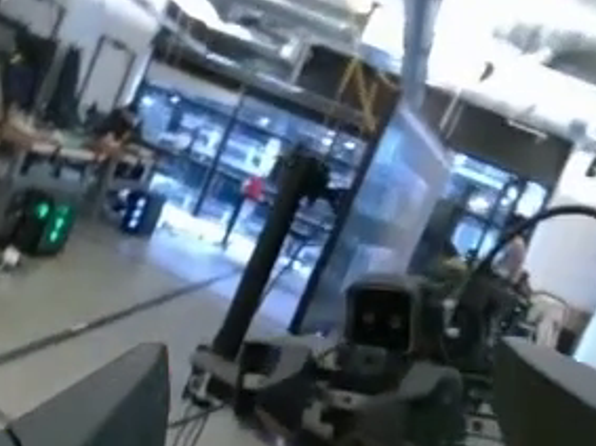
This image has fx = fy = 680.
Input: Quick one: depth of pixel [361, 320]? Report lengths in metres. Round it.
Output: ~0.45 m
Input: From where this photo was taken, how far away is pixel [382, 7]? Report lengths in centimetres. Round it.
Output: ~501 cm
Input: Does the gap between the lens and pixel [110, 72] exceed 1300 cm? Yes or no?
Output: No
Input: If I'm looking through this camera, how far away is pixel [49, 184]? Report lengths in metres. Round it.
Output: ~5.17 m
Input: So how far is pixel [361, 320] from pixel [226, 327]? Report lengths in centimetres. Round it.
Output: ~84 cm
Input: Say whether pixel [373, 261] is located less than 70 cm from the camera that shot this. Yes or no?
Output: No
